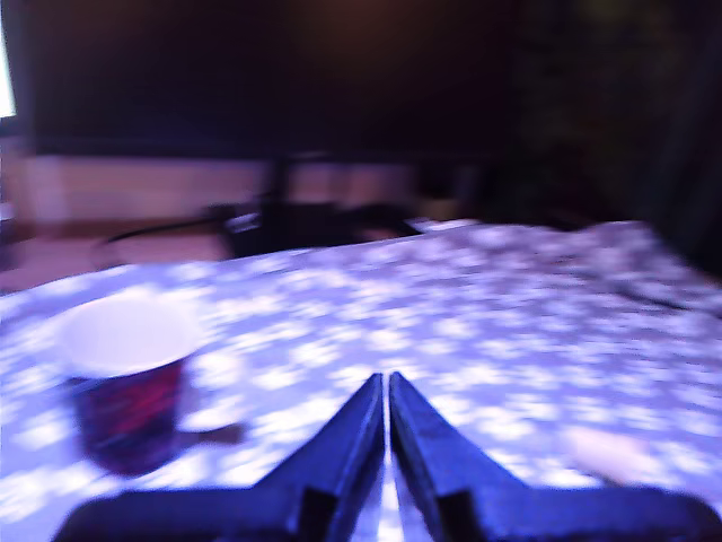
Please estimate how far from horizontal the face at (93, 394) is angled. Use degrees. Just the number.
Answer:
88
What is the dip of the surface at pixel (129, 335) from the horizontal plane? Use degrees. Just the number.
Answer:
76
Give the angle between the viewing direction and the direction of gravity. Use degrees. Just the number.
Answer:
64
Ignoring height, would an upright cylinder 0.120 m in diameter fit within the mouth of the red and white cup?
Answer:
no
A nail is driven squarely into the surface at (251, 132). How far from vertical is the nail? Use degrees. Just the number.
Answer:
90
